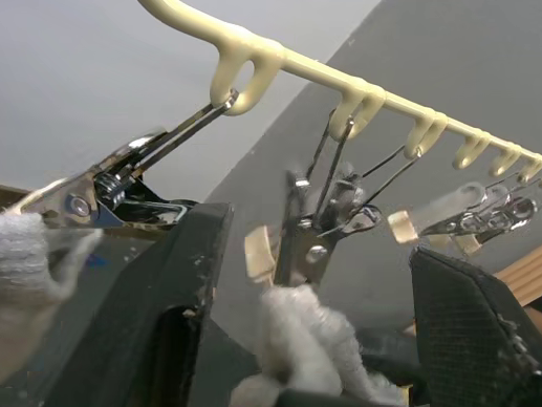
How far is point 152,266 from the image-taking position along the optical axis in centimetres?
7.2

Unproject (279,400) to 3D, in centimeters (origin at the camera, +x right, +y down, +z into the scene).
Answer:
(0.1, 2.3, 4.6)

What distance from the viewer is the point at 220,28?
4.86 inches

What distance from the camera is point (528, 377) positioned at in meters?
0.059

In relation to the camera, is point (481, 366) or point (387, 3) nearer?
point (481, 366)

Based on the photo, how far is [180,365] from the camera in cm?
6.6

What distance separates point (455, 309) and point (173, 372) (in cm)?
5.5

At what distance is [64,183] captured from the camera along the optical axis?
15.5cm

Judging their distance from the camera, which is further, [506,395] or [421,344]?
[421,344]

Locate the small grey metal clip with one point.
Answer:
(312, 236)

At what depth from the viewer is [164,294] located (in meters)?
0.064

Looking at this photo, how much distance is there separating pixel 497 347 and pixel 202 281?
51 millimetres

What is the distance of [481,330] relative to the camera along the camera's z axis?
0.071 metres

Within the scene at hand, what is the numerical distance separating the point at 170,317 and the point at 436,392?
0.177ft

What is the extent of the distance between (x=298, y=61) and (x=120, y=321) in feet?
0.359

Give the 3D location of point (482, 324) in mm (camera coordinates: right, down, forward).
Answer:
(39, 22, 71)

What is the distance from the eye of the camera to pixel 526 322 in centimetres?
6.9
